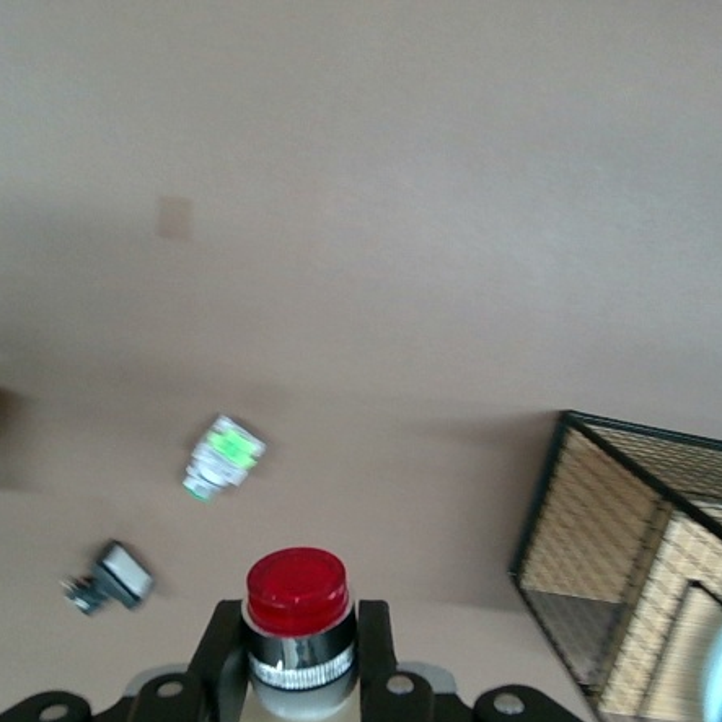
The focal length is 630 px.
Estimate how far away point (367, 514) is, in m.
0.529
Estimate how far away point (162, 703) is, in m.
0.112
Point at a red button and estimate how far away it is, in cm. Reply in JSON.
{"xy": [295, 587], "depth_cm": 14.0}
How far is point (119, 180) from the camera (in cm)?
44.0
